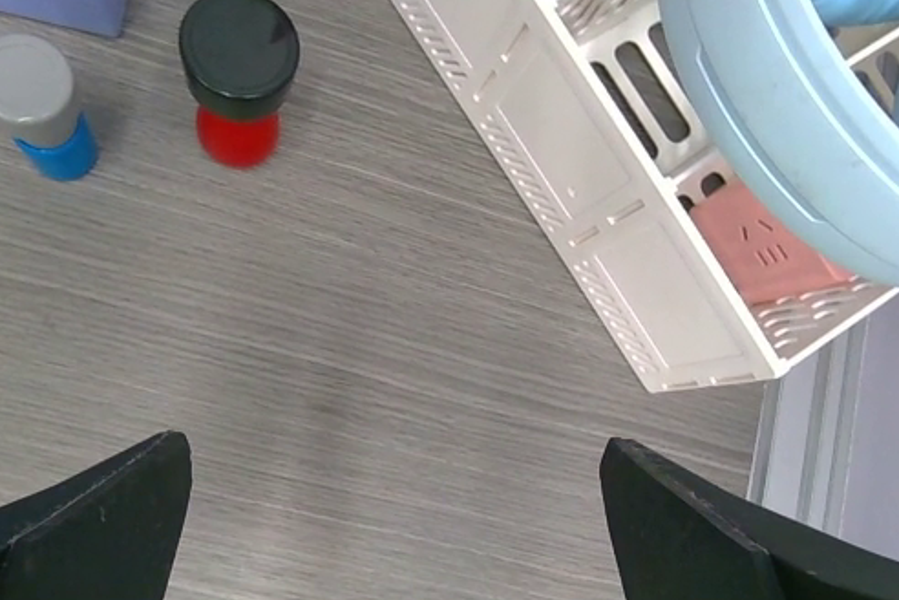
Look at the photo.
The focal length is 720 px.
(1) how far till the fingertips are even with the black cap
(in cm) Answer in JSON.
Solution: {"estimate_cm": 16.3}
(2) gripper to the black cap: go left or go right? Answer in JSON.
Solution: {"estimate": "left"}
